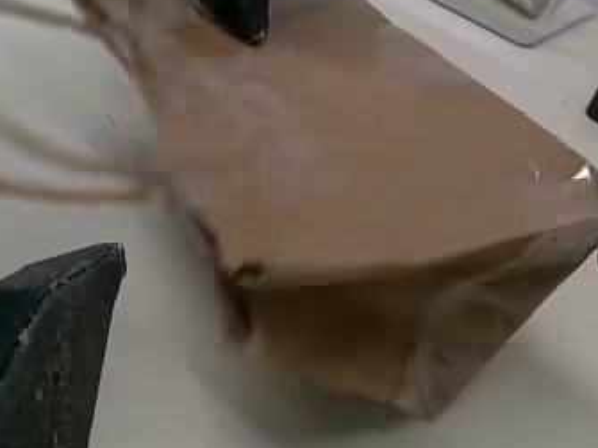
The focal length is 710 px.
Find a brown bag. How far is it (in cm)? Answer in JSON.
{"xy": [368, 129], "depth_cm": 24.6}
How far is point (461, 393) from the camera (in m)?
0.273
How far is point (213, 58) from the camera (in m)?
0.277
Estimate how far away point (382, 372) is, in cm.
22.0
